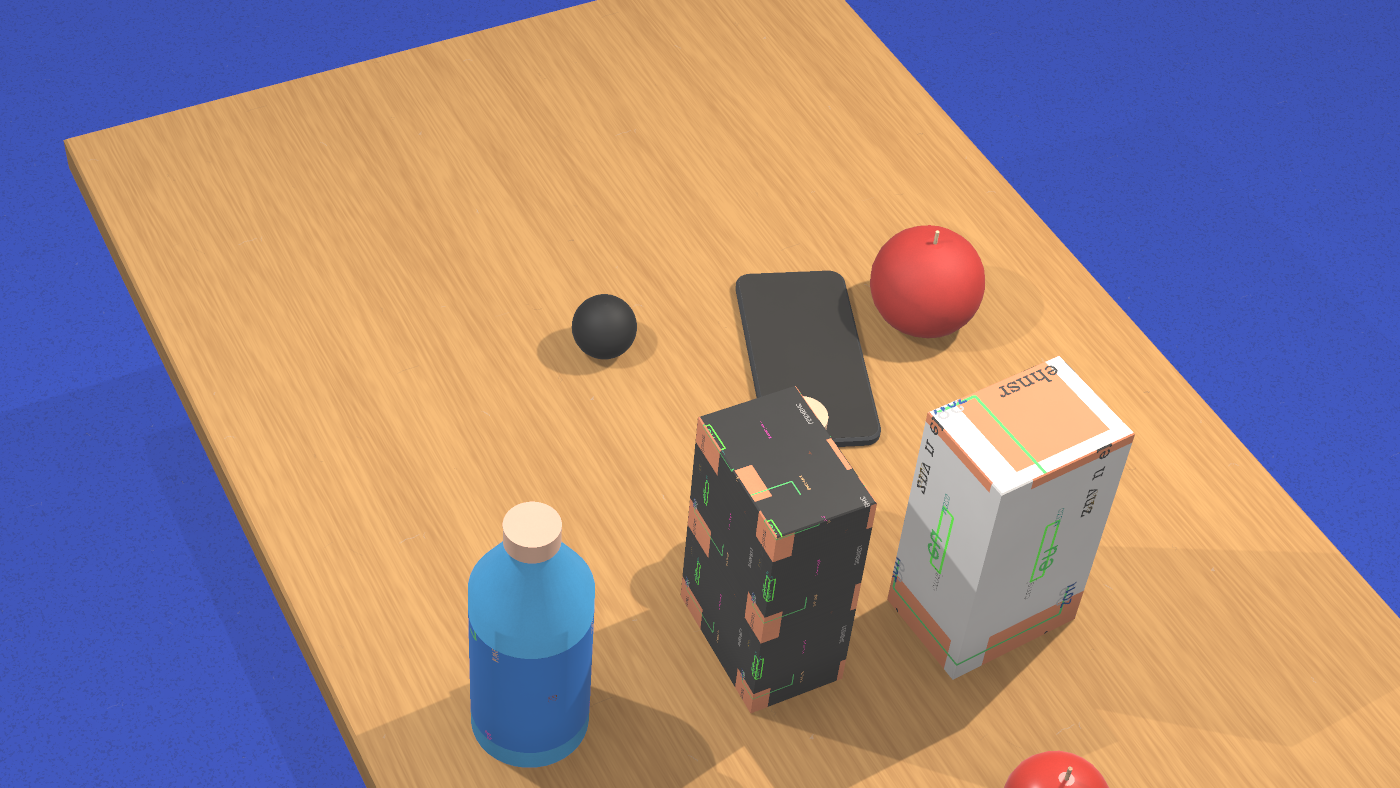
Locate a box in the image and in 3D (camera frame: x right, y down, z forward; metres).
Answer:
(774, 546), at (0.039, 0.079, 1.096)

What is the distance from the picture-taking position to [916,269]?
1.374 meters

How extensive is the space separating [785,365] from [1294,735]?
0.396 metres

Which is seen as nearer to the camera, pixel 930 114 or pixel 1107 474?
pixel 1107 474

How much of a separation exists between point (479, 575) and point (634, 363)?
0.321m

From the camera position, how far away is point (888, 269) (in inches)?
54.53

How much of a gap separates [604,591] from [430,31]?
194.5 cm

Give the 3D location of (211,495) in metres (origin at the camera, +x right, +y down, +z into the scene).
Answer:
(-0.568, 0.118, 2.452)

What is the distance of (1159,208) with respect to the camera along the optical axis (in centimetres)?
290.6

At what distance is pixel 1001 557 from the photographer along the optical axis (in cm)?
115.9

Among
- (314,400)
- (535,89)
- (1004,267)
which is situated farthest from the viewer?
(535,89)

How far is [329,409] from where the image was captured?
134.4 cm

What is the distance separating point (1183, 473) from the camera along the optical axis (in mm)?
1355

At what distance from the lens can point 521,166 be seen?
4.969 ft

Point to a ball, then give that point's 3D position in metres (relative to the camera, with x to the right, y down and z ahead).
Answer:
(604,326), at (-0.062, -0.044, 1.359)

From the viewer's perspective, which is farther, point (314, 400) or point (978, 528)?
point (314, 400)

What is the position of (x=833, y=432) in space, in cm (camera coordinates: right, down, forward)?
(8.5, 2.5, 134.8)

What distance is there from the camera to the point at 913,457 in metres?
1.349

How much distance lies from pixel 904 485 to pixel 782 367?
0.118 m
